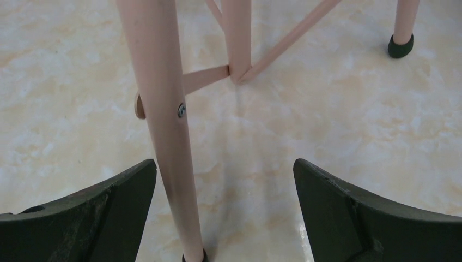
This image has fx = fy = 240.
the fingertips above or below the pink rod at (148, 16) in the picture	below
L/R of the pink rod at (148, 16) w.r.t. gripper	left
